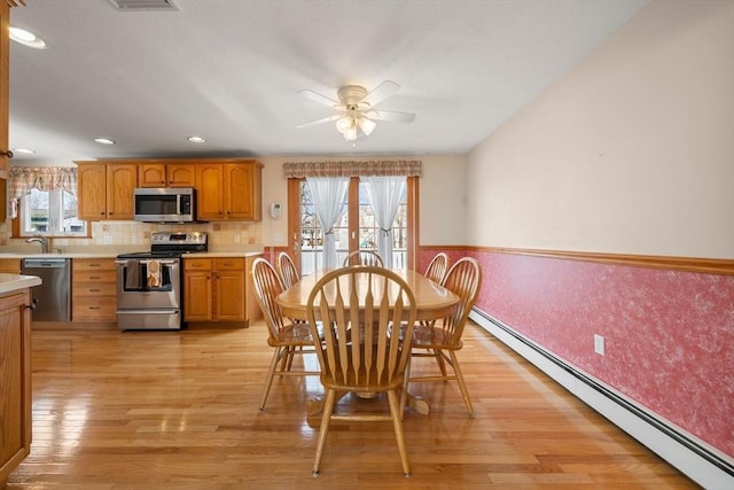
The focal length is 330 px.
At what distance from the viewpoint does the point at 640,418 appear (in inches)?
64.0

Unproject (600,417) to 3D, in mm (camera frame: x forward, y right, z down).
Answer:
(1860, 1323, 975)

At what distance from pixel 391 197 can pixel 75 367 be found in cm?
358

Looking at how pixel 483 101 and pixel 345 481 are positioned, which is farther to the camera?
pixel 483 101

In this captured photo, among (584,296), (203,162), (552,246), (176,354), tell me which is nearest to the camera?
(584,296)

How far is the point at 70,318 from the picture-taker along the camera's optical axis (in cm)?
368

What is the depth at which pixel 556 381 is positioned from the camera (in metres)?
2.30

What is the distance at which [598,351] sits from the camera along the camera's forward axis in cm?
195

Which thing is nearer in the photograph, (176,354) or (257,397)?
(257,397)

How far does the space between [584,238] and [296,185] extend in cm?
337

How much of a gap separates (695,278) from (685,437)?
69 cm

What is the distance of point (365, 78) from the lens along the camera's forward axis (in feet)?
7.43

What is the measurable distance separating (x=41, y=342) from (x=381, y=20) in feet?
13.9

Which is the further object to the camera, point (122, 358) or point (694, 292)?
point (122, 358)

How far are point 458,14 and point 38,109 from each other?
3.47m

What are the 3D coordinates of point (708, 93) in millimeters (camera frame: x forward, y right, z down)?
(1330, 1383, -613)

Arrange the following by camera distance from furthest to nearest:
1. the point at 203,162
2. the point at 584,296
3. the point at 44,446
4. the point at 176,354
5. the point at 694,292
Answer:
the point at 203,162 → the point at 176,354 → the point at 584,296 → the point at 44,446 → the point at 694,292

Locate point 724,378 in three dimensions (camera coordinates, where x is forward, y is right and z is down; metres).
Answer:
(1.28, 1.40, 0.52)

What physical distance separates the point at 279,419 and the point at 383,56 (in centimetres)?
223

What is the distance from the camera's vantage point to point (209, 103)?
2688 millimetres

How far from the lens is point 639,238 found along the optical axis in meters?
1.67

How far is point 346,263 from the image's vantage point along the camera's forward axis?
10.6 feet

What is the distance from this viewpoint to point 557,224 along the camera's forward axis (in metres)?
2.38
